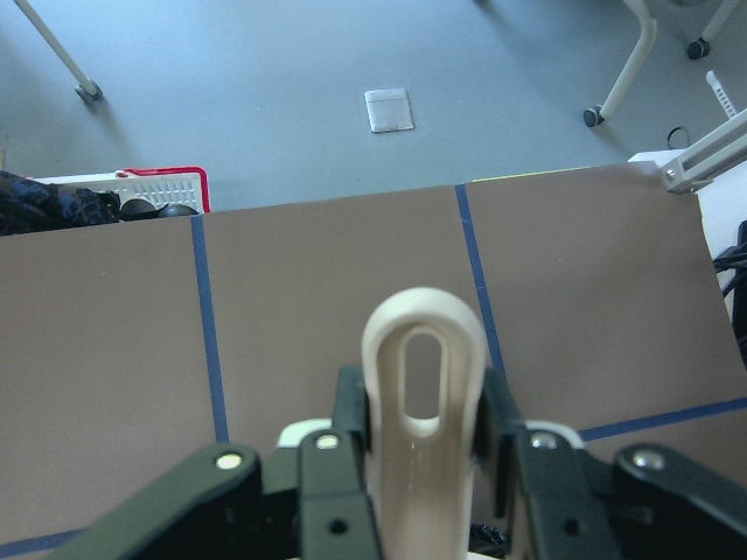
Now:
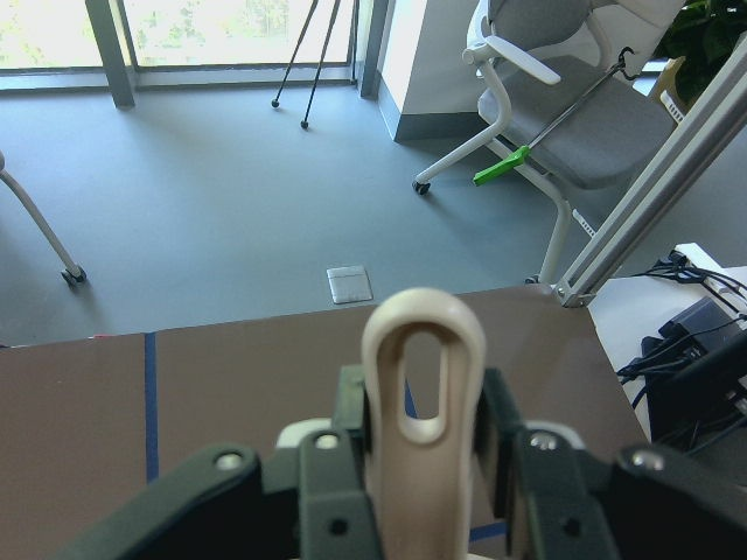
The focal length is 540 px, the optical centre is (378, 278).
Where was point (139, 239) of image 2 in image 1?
[155, 49]
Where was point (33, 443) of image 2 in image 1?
[84, 340]
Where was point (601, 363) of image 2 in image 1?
[702, 261]
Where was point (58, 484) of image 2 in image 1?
[118, 384]
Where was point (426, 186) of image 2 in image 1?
out of view
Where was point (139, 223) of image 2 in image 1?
[153, 29]
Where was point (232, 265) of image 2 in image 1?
[260, 83]
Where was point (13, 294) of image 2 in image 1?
[28, 112]
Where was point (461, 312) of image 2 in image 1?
moved
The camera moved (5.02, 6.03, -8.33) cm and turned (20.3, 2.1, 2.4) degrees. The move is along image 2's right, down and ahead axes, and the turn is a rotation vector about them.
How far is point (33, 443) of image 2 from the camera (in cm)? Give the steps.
In image 1: (84, 340)
Lens distortion: small
With the camera's turn undone = (84, 340) rotated by (-20.3, -2.1, -2.4) degrees = (28, 571)
Shift in y = 571 - 443 = 128 px
Pixels from centre = 571 - 278 = 293 px
Depth = (focal length * move down - pixels from centre * move ahead) / shift = (540 * 6.03 - 293 * (-8.33)) / 128 = (3256.2 - (-2440.69)) / 128 = 5696.89 / 128 = 44.5 cm
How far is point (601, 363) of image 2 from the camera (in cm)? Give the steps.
In image 1: (702, 261)
Lens distortion: small
With the camera's turn undone = (702, 261) rotated by (-20.3, -2.1, -2.4) degrees = (693, 443)
Shift in x = 693 - 601 = 92 px
Pixels from centre = 693 - 378 = 315 px
Depth = (focal length * move right - pixels from centre * move ahead) / shift = (540 * 5.02 - 315 * (-8.33)) / 92 = (2710.8 - (-2623.95)) / 92 = 5334.75 / 92 = 58.0 cm
